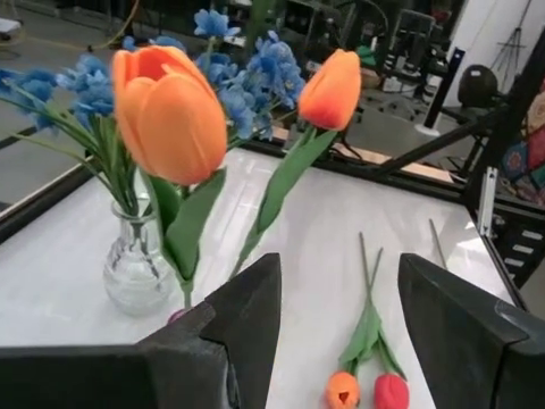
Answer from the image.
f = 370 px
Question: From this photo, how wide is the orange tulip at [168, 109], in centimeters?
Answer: Just about 3.1 centimeters.

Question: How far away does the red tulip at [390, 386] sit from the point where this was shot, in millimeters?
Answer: Its depth is about 385 millimeters.

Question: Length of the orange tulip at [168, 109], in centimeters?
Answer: I'd put the orange tulip at [168, 109] at 4.4 centimeters.

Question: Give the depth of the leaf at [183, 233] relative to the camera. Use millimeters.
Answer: Close to 164 millimeters.

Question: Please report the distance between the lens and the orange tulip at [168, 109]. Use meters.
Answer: Roughly 0.103 meters from the viewpoint.

